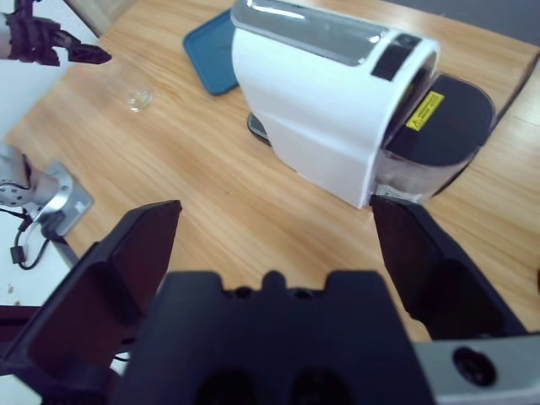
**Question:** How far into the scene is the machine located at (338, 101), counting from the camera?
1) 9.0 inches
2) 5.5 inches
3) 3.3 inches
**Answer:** 1) 9.0 inches

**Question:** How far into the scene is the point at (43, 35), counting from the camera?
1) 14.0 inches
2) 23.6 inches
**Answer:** 1) 14.0 inches

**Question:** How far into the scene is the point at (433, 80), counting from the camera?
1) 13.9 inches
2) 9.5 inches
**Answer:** 2) 9.5 inches

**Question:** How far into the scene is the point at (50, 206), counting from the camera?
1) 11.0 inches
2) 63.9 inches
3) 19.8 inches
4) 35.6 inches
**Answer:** 3) 19.8 inches

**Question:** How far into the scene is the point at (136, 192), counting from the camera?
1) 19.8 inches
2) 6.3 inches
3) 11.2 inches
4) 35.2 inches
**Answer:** 1) 19.8 inches

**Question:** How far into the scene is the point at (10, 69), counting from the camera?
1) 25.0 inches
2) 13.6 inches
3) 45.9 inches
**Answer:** 1) 25.0 inches

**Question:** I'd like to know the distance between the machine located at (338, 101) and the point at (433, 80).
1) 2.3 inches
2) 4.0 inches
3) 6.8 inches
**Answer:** 2) 4.0 inches

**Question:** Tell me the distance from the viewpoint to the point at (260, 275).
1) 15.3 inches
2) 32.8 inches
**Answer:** 1) 15.3 inches

